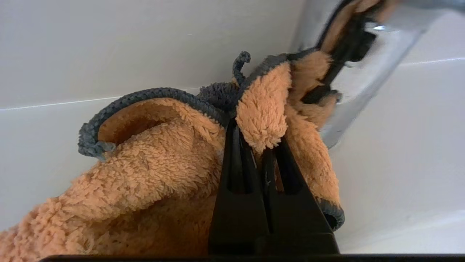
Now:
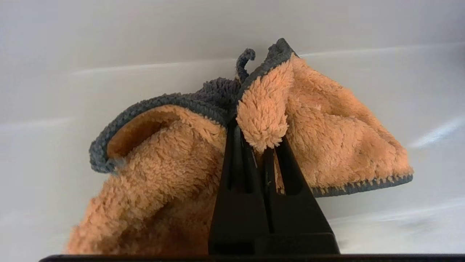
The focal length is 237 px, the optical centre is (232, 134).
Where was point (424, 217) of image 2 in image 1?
out of view
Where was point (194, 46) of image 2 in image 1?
out of view
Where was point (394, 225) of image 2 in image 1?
out of view
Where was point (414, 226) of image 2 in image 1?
out of view
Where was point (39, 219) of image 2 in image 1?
out of view
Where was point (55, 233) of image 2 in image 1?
out of view
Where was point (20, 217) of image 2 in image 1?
out of view
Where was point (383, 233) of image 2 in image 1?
out of view
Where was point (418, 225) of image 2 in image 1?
out of view
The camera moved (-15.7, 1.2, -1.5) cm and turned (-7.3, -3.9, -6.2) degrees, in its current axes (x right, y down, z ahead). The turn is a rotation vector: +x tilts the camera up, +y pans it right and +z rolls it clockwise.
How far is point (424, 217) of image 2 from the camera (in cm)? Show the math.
Same point in image 1: out of view, so can't triangulate
Estimated depth ≈ 23.6 cm
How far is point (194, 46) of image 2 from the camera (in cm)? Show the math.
Same point in image 1: out of view, so can't triangulate
Estimated depth ≈ 19.3 cm
